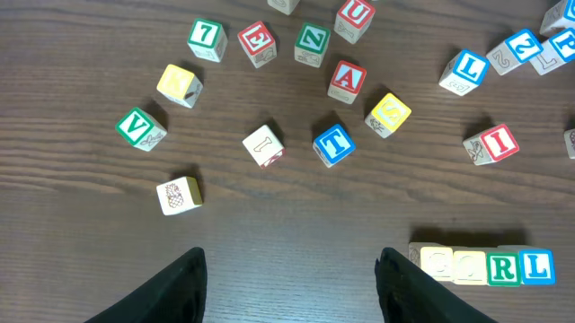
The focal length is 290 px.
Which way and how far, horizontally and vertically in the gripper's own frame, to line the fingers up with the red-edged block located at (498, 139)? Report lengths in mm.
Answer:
Right 205mm, then down 33mm.
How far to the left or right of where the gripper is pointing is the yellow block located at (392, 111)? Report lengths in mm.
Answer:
Right 102mm.
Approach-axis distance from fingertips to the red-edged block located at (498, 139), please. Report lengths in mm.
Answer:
194mm.
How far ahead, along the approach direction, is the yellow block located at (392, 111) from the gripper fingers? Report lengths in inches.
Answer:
8in.
